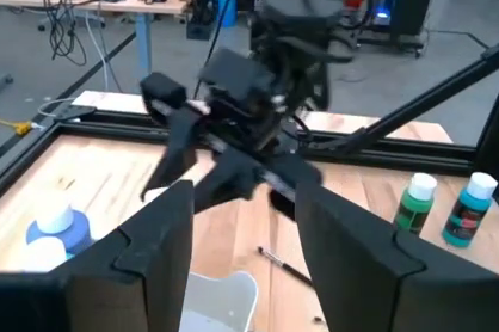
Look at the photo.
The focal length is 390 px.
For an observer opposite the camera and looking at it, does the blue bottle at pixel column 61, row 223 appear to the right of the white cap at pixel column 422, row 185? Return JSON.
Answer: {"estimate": "yes"}
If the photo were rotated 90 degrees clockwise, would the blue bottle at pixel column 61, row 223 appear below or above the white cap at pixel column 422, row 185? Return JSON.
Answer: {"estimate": "above"}
